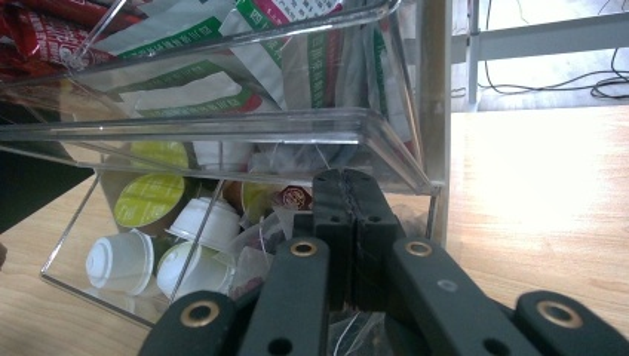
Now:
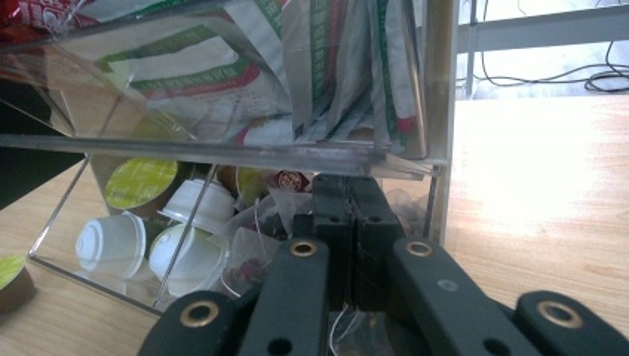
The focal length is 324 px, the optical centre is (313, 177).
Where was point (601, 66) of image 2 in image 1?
[607, 72]
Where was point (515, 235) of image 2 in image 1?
[519, 249]
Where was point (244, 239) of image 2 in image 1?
[249, 257]
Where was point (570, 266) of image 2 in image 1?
[575, 280]
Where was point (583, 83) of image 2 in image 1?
[589, 90]
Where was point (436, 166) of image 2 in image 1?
[435, 187]
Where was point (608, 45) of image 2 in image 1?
[613, 51]
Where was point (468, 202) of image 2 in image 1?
[471, 215]
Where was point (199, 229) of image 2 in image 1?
[205, 247]
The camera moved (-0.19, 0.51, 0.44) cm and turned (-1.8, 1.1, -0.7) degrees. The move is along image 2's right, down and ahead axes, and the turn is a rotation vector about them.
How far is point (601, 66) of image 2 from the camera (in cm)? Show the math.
Same point in image 1: (607, 72)
Lens distortion: small
With the camera's turn undone = (607, 72) rotated by (1.8, -1.1, 0.7) degrees = (600, 66)
Disparity in x = 600 - 601 = -1 px, too small to triangulate
Depth ~ 163.9 cm
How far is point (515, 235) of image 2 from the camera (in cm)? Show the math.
Same point in image 1: (519, 249)
Lens distortion: small
With the camera's turn undone = (519, 249) rotated by (1.8, -1.1, 0.7) degrees = (508, 240)
Disparity in x = 508 - 515 = -7 px, too small to triangulate
Depth ~ 24.6 cm
